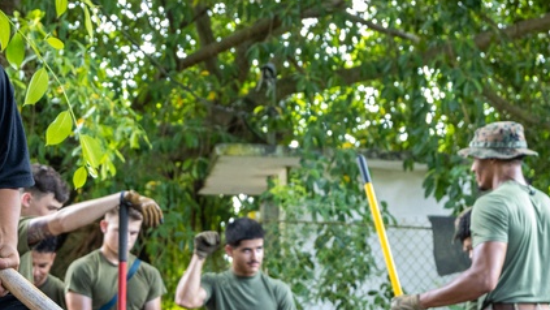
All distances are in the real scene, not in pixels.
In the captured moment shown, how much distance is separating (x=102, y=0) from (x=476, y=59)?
294 centimetres

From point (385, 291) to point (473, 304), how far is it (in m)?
2.19

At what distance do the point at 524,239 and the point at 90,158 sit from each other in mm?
2621

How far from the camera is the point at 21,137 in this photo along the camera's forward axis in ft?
11.1

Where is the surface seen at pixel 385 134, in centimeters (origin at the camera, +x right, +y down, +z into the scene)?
(96, -17, 1002)

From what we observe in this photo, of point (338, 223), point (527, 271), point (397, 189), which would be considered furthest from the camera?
point (397, 189)

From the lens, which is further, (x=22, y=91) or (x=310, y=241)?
(x=310, y=241)

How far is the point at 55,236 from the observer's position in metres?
6.02

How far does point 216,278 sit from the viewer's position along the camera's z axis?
24.9ft

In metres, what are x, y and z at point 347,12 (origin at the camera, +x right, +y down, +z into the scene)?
(0.61, -1.21, 9.80)

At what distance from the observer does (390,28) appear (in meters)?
9.75

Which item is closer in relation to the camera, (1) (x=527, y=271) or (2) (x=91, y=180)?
(1) (x=527, y=271)

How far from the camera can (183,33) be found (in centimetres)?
923

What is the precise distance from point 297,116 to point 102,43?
189 centimetres

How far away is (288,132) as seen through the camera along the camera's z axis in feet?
33.0

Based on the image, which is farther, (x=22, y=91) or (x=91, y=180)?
(x=91, y=180)

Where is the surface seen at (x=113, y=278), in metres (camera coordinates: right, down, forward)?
(-1.00, 0.76, 6.93)

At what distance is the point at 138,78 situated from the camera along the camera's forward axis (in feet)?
30.6

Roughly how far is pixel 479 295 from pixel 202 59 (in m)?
5.06

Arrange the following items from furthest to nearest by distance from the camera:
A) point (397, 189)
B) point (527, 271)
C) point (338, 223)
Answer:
point (397, 189), point (338, 223), point (527, 271)

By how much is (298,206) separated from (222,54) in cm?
332

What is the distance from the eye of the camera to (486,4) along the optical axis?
37.5 feet

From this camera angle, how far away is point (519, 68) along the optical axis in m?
10.2
